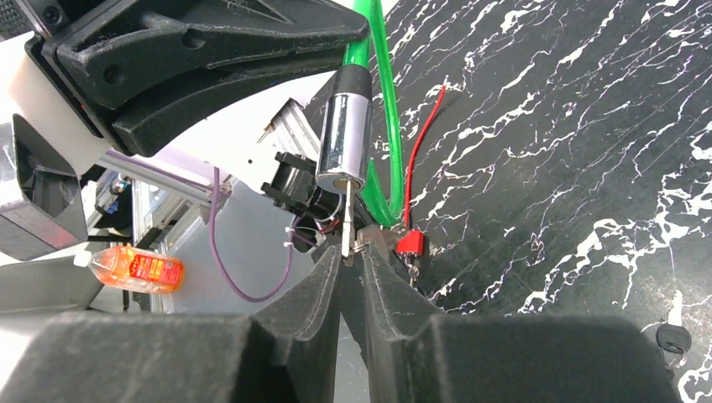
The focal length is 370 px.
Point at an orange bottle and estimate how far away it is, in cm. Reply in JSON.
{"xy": [132, 269], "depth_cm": 73.9}
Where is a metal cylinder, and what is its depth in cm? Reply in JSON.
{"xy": [342, 165], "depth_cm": 14.5}
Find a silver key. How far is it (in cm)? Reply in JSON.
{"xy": [676, 312], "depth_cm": 32.3}
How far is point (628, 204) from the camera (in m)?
0.373
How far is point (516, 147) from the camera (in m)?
0.467
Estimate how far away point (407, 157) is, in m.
0.567
